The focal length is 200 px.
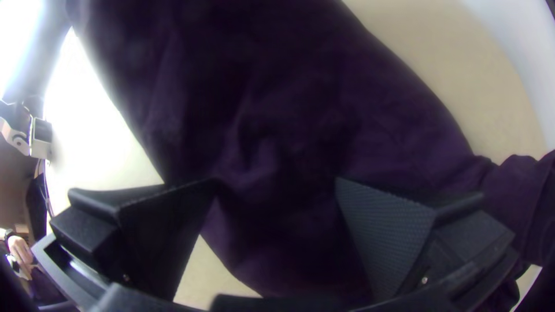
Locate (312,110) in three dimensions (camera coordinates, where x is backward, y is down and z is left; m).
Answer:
(-0.109, -0.012, -0.019)

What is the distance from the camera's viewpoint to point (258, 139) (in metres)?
0.109

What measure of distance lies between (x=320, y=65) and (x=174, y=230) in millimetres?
115

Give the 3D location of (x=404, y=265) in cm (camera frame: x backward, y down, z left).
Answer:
(-4.4, 4.3, -4.1)

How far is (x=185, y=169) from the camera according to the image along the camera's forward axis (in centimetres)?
11.2

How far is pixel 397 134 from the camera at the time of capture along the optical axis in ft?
0.333

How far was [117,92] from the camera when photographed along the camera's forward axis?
0.421 ft

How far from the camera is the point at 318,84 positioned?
112 millimetres

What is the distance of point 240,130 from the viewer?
4.36 inches

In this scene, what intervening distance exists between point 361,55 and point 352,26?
0.025 metres

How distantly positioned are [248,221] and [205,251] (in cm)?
5.1

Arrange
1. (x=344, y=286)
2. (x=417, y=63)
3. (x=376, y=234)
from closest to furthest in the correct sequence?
(x=376, y=234), (x=344, y=286), (x=417, y=63)

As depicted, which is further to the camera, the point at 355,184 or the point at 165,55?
the point at 165,55

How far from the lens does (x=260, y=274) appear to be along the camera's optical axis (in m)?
0.096

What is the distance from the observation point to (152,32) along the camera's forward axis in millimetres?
123

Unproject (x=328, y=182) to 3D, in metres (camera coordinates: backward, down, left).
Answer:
(-0.103, 0.027, -0.028)

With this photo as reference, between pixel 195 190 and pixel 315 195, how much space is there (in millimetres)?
62

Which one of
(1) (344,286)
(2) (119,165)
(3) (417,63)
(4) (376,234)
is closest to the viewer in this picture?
(4) (376,234)

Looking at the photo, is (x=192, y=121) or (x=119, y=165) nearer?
(x=192, y=121)

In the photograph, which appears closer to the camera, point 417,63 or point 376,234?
point 376,234

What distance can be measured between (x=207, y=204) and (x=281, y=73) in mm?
85

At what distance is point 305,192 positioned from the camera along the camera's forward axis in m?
0.103

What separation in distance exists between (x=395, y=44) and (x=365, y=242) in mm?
132
